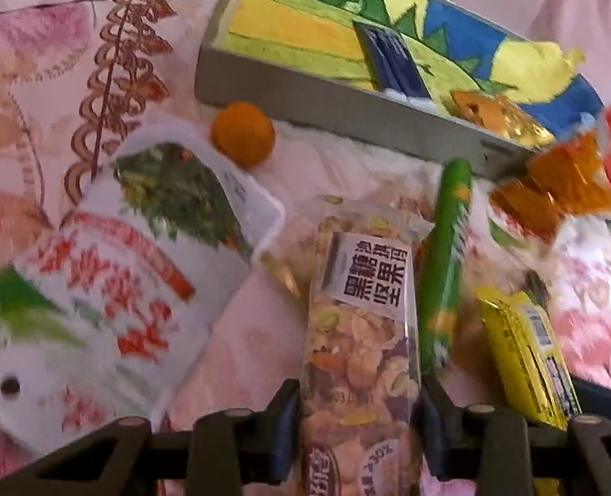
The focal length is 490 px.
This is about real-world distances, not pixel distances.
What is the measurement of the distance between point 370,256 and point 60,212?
0.444ft

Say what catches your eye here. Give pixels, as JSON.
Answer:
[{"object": "clear nut bar packet", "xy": [360, 343]}]

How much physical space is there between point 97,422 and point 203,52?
0.19 m

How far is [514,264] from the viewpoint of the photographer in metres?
0.26

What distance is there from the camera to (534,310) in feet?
0.66

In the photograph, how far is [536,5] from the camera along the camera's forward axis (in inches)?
18.20

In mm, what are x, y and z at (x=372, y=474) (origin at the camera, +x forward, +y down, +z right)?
(111, 56, 16)

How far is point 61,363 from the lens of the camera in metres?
0.14

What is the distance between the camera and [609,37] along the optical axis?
47.1 centimetres

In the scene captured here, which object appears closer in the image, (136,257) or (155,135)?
(136,257)

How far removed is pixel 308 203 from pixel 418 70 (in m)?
0.20

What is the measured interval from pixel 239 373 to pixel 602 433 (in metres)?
0.13

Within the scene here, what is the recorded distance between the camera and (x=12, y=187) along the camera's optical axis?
0.19m

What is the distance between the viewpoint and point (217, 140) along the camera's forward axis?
232 mm

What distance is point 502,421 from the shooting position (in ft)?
0.29

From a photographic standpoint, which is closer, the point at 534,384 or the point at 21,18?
the point at 534,384

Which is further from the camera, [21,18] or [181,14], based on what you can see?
[181,14]

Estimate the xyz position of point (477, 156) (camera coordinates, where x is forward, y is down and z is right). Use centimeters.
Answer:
(28.8, -5.8, 10.6)
